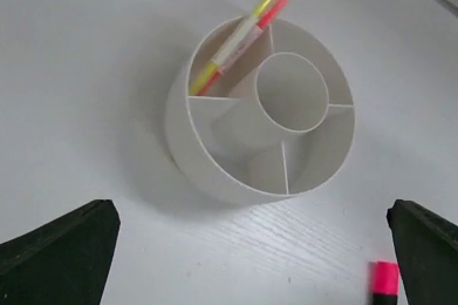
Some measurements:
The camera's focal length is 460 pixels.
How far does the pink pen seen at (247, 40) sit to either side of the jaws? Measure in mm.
left: 12 mm

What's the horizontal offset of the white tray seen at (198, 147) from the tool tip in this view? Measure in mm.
left: 45 mm

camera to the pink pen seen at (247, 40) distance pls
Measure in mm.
357 mm

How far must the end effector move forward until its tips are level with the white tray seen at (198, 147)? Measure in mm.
129 mm

